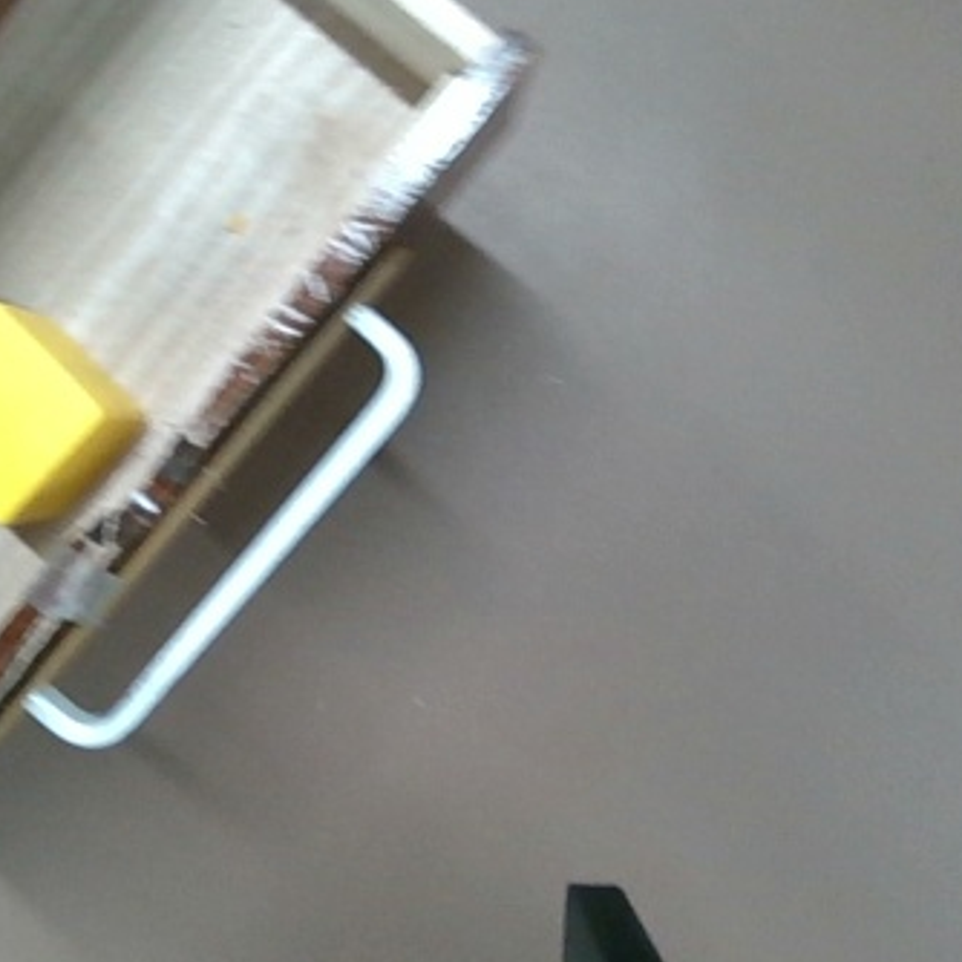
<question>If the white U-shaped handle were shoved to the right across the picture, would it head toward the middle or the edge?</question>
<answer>The middle</answer>
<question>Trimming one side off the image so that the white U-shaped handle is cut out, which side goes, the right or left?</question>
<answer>Left</answer>
